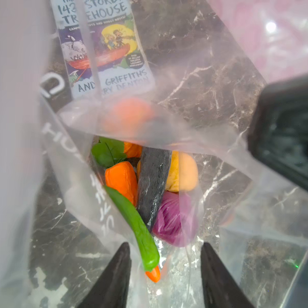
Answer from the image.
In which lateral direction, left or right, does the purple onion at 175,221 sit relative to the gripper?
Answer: right
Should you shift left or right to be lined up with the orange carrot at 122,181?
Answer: left
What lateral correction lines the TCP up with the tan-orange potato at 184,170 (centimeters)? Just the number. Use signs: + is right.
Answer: 3.2
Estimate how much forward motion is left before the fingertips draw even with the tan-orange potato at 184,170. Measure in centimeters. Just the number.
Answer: 15.1
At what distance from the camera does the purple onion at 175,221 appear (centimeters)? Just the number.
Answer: 21.7
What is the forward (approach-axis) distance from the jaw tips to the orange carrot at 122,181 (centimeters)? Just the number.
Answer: 12.0
